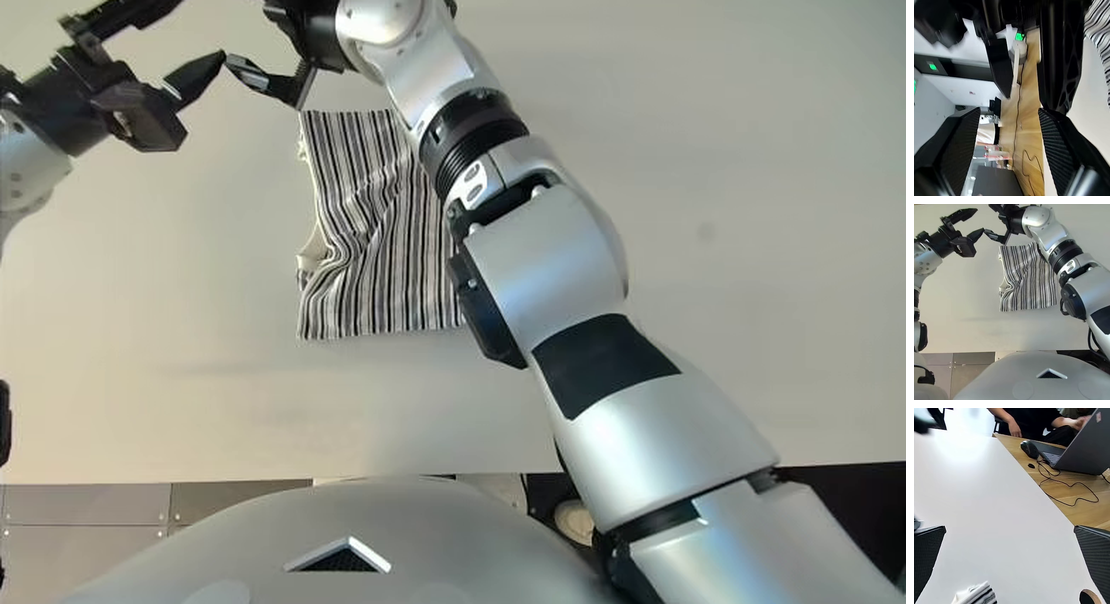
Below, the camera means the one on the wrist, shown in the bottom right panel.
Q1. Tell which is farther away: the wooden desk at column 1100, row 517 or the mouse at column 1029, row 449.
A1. The mouse is the more distant one.

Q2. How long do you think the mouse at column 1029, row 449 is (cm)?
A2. around 9.6 centimeters

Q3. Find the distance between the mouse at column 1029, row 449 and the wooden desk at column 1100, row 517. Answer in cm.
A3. Estimated: 36.5 centimeters.

